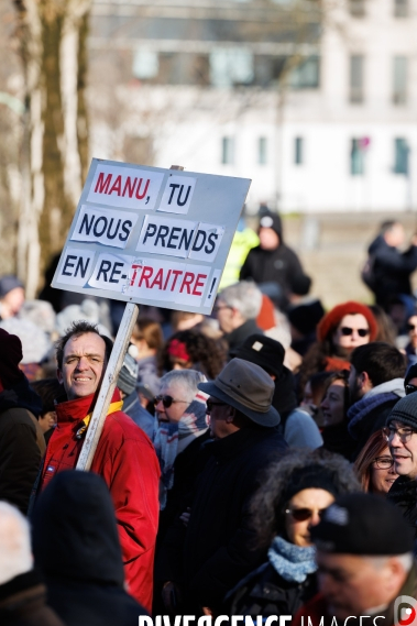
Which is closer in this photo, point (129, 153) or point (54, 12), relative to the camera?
point (54, 12)

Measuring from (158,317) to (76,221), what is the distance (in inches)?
473

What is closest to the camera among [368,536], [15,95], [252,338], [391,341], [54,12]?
[368,536]

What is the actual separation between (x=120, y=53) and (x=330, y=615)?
59.3 m

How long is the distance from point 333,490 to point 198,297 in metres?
2.82

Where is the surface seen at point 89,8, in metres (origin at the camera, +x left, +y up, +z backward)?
(1.45, 3.71, -30.24)

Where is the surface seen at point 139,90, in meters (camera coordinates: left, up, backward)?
(1.73, 5.56, -62.14)

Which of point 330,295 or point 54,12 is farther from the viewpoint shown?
point 330,295

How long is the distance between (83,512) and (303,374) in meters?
9.75

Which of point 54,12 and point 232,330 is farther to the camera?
point 54,12

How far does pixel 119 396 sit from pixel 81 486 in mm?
3940

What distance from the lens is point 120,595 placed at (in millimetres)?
6763

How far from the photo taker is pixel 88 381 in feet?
35.1

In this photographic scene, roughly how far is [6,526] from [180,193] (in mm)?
4724

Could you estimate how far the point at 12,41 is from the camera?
117 feet

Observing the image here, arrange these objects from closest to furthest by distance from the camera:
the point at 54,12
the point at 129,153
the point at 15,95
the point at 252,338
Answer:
the point at 252,338, the point at 54,12, the point at 15,95, the point at 129,153

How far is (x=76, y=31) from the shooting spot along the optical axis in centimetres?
3007

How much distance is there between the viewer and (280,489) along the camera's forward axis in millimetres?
8186

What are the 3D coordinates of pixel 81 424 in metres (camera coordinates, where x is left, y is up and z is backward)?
(0.53, -0.47, -10.48)

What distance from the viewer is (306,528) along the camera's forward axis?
8.01m

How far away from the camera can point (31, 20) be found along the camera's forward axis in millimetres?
29708

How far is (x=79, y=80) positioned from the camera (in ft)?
99.8

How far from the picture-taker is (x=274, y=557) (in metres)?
8.10
